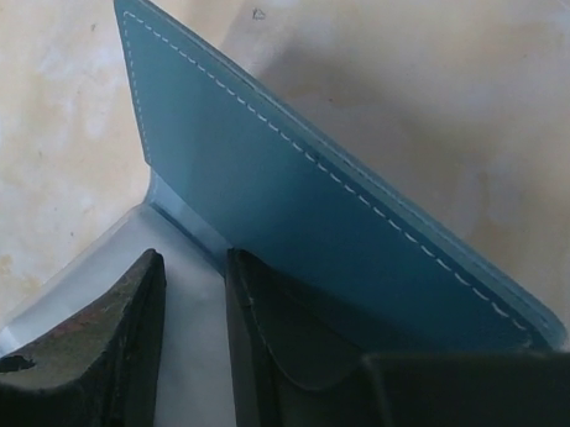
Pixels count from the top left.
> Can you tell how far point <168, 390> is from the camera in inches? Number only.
5.6
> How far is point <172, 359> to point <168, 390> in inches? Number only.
0.3
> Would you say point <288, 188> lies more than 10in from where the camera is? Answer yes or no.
no
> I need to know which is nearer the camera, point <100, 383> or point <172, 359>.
point <100, 383>
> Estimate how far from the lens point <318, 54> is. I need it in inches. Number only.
5.5
